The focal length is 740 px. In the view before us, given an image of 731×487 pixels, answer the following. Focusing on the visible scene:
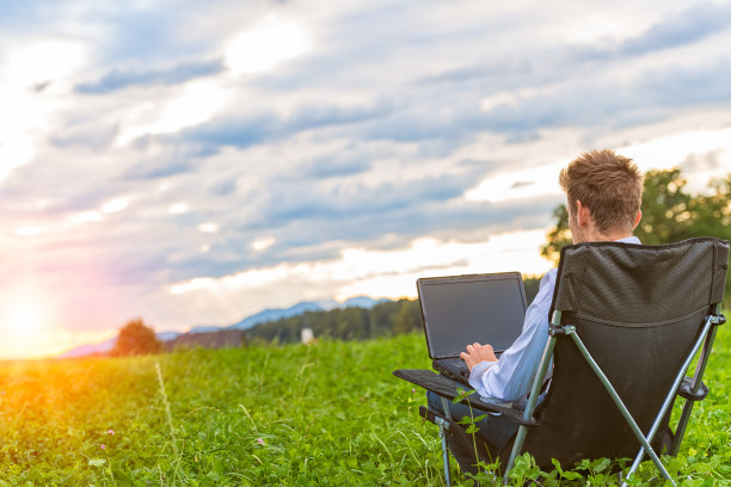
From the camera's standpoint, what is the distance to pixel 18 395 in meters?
7.41

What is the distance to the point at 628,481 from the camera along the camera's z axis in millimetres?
3104

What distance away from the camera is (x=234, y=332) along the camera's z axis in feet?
48.1

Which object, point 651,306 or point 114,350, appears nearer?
point 651,306

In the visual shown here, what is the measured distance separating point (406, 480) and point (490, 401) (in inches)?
32.9

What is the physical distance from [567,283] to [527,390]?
0.58 m

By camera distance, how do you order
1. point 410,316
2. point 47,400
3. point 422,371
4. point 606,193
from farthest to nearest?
1. point 410,316
2. point 47,400
3. point 422,371
4. point 606,193

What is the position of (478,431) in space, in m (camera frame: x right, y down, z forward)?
(0.53, 0.89, 3.48)

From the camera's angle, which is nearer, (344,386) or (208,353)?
(344,386)

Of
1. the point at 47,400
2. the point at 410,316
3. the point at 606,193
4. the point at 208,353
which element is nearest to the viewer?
the point at 606,193

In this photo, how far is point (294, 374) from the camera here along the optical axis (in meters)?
8.54

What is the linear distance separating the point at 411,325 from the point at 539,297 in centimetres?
1170

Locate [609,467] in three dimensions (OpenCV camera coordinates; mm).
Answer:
(1121, 1028, 3389)

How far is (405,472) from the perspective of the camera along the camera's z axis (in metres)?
4.29

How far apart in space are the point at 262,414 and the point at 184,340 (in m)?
7.71

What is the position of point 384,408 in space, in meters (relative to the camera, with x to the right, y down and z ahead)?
(0.16, 1.40, 6.25)

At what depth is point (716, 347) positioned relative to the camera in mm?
9234

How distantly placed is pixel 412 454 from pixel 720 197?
130 feet

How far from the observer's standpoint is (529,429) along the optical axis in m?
3.13

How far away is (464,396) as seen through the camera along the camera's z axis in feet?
10.6

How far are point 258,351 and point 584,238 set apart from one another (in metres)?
7.88

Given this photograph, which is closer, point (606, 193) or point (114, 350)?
point (606, 193)

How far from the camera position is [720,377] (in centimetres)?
691
